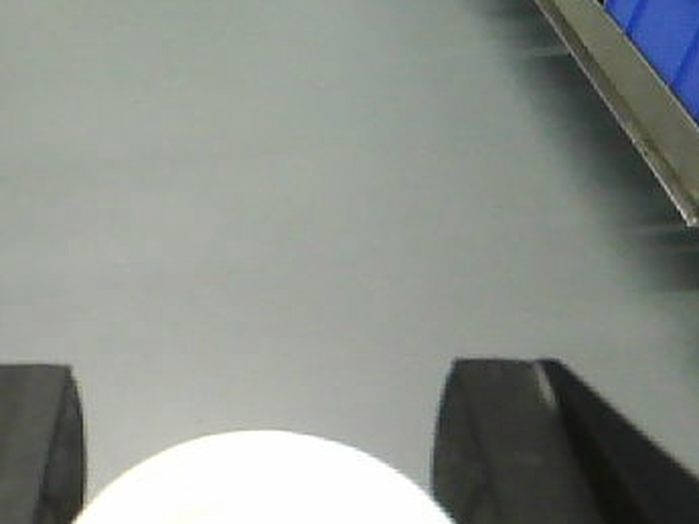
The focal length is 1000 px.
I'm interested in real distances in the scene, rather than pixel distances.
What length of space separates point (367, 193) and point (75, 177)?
1.647 ft

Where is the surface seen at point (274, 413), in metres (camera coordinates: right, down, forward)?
(-0.103, 0.205, 1.382)

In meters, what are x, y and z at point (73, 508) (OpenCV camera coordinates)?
(-0.035, 0.031, 0.128)

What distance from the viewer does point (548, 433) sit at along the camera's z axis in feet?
0.393

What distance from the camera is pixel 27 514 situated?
103 mm

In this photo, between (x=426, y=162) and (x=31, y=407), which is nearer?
(x=31, y=407)

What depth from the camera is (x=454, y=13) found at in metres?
2.075

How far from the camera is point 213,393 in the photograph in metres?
1.399

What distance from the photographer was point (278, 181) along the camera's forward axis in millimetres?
1701

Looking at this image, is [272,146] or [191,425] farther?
[272,146]

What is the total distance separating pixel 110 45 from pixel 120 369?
0.819 meters

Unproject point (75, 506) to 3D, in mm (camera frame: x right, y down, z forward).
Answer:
(-36, 32, 133)

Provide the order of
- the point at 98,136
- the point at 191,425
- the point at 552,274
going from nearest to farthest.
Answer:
1. the point at 191,425
2. the point at 552,274
3. the point at 98,136

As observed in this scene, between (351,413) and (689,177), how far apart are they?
0.529 m

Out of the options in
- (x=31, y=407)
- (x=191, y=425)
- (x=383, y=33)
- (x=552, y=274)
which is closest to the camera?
(x=31, y=407)

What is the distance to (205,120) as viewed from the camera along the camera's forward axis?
5.920 feet

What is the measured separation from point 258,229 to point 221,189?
0.385ft

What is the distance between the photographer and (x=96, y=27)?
200.6 centimetres

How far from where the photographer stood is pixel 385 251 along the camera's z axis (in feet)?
5.236

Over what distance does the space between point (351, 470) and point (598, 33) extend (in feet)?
4.559

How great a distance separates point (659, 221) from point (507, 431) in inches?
63.64

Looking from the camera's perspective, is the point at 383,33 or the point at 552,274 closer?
the point at 552,274

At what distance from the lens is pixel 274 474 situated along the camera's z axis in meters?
0.131
